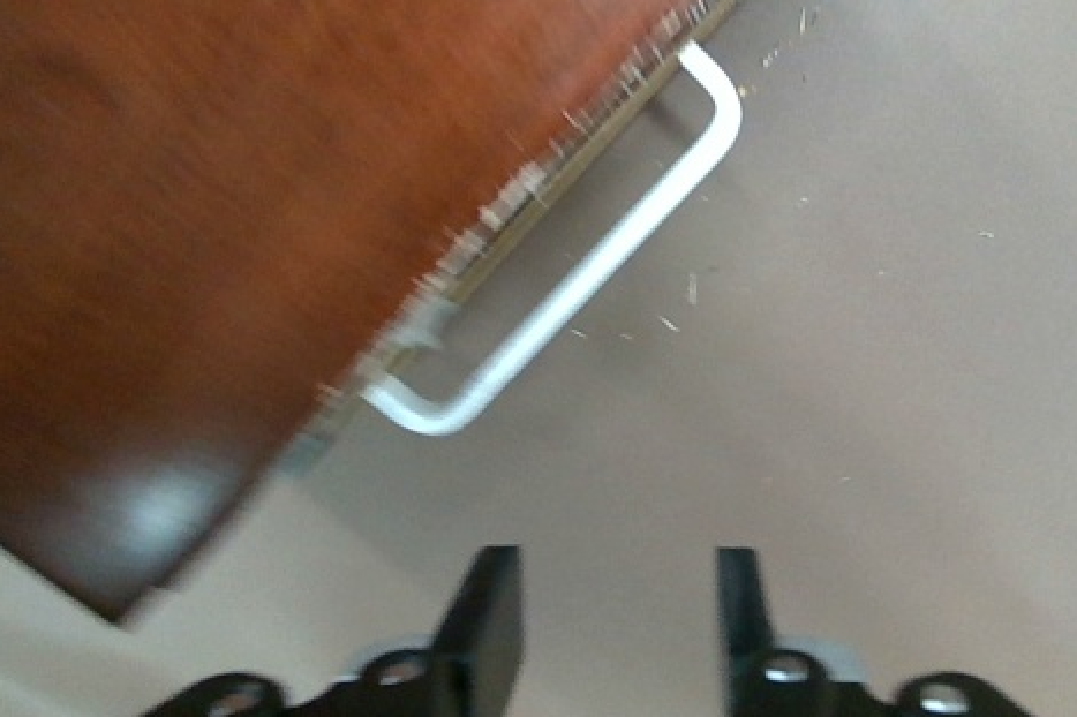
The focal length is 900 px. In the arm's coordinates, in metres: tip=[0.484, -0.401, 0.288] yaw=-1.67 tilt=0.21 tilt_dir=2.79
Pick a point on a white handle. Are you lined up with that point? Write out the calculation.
White handle: at (439, 418)
Spot straight below the gripper: (678, 213)
Offset right in the image ≈ -0.097 m
Offset up in the image ≈ -0.060 m
Image right, in the arm's axes = (cos(yaw), sin(yaw)) = (cos(-1.67), sin(-1.67)) = (-0.099, -0.995)
Image up, in the arm's axes = (-sin(yaw), cos(yaw)) = (0.995, -0.099)
Move = offset right · image right + offset up · image up = -0.097 · (-0.099, -0.995) + (-0.060) · (0.995, -0.099) = (-0.050, 0.102) m
New position = tip + move = (0.484, -0.401) + (-0.050, 0.102) = (0.434, -0.299) m
Length of the move = √((-0.050)² + 0.102²) = 0.114 m
Lined up (within 0.02 m)? 0.114 ≥ 0.02, so no
